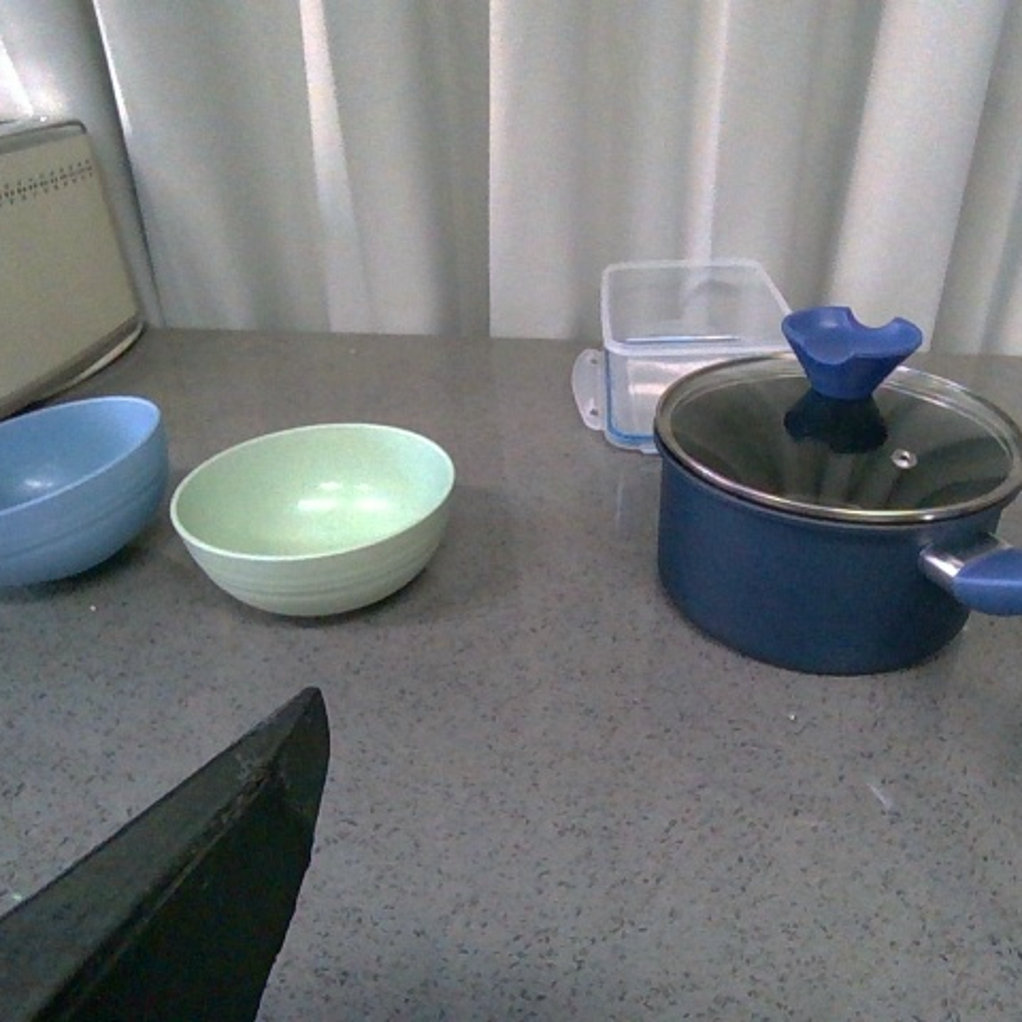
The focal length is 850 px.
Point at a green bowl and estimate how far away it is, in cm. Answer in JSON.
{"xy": [309, 520], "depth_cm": 47.1}
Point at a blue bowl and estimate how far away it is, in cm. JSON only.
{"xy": [84, 505], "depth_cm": 39.6}
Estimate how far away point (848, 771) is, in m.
0.336
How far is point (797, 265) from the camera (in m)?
0.738
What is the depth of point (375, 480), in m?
0.477
